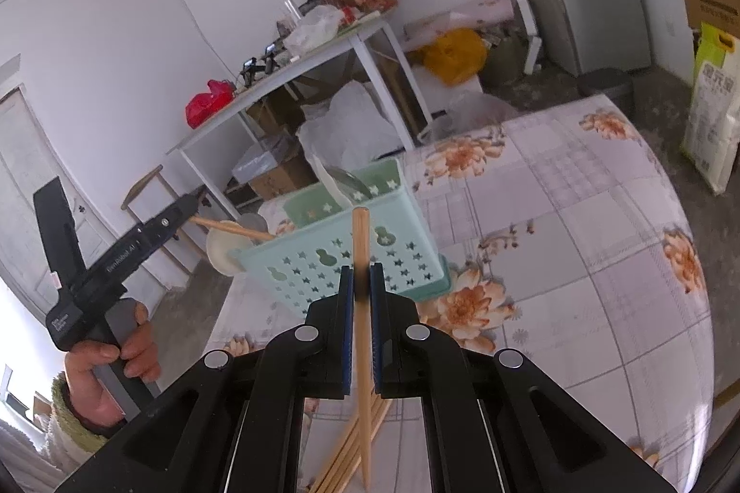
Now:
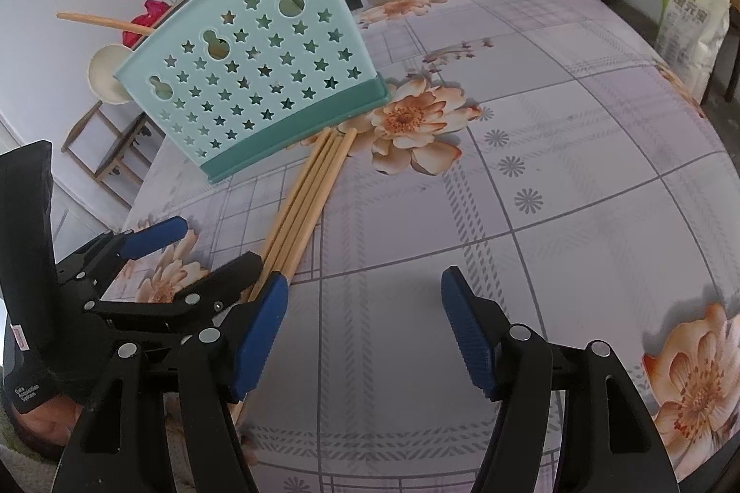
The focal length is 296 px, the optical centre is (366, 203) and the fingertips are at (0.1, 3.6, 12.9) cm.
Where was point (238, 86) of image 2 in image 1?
[340, 281]
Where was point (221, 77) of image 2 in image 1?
[328, 275]
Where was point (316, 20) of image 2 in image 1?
[403, 248]
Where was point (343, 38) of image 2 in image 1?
[422, 258]
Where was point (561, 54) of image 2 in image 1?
[586, 241]
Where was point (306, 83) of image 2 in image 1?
[392, 282]
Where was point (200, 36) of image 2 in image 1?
[314, 251]
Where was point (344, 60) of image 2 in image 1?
[421, 269]
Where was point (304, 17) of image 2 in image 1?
[395, 246]
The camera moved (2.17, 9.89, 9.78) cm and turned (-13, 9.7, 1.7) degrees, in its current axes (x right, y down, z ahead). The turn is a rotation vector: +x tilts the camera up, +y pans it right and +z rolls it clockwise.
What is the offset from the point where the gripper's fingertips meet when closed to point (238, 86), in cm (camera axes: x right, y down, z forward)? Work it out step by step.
Match in image 1: (340, 281)
Lens distortion: too large to triangulate
Depth ≈ 19.1 cm
Right of the camera ≈ -9.4 cm
Down from the camera ≈ -8.6 cm
From the fingertips = (right, down, depth) - fingertips = (-9.4, -8.6, 19.1) - (0.1, 3.6, 12.9) = (-9.5, -12.2, 6.2) cm
Between the fingers? no
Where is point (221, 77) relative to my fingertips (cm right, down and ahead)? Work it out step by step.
Match in image 1: (328, 275)
Lens distortion: too large to triangulate
Depth ≈ 18.2 cm
Right of the camera ≈ -10.5 cm
Down from the camera ≈ -9.1 cm
From the fingertips = (right, down, depth) - fingertips = (-10.5, -9.1, 18.2) - (0.1, 3.6, 12.9) = (-10.6, -12.7, 5.3) cm
Between the fingers? no
